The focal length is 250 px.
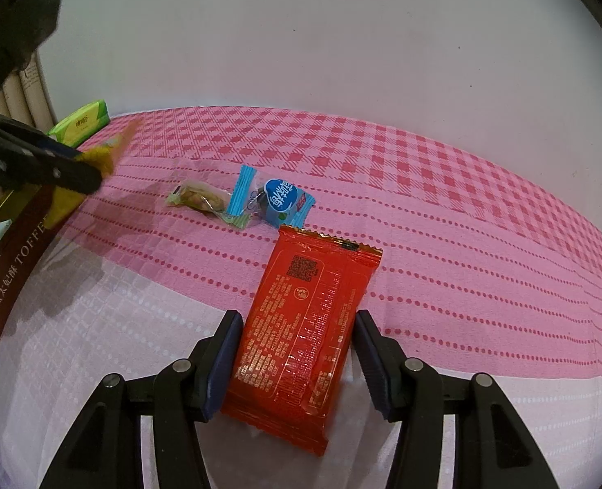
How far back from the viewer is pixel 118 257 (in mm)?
147

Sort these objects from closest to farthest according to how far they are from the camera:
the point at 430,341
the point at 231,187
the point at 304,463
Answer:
the point at 304,463 < the point at 430,341 < the point at 231,187

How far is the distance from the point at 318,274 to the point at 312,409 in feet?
0.212

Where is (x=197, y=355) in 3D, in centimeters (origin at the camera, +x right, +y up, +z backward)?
(-3.7, -4.0, -7.8)

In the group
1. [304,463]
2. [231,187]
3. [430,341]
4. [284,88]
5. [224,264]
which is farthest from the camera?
[284,88]

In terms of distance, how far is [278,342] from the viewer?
10.2 cm

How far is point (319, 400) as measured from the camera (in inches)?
3.45

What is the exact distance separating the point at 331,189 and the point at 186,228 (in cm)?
11.3

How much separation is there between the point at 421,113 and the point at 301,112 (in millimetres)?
157

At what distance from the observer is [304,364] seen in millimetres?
96

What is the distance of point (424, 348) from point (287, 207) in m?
0.116

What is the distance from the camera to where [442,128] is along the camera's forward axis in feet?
0.847

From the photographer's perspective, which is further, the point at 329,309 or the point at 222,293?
the point at 222,293

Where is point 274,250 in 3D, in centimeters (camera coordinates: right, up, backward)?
(-1.4, -0.3, -13.4)

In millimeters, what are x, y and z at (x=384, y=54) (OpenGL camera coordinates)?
(100, 226, -222)

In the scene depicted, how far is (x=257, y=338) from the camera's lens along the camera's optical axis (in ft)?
0.337

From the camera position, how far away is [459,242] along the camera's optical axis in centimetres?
15.9

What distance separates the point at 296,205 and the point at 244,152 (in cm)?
10.8

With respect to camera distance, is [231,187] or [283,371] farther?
[231,187]

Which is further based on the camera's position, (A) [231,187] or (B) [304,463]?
(A) [231,187]

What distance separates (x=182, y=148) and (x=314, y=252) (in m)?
0.216

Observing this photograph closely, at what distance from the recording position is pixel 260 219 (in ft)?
0.557

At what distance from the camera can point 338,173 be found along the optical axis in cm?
20.9
